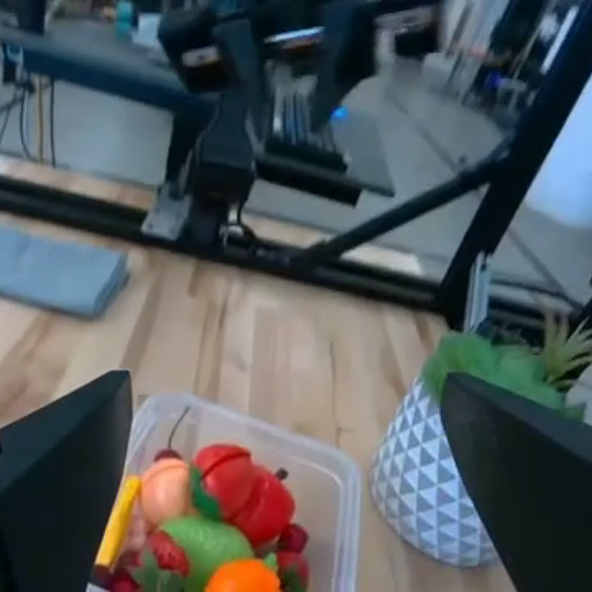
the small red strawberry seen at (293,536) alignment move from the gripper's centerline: Right 2.8 cm and down 24.1 cm
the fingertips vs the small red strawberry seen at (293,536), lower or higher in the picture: Higher
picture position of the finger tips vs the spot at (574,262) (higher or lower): Lower
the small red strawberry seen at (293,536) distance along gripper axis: 21.2 cm
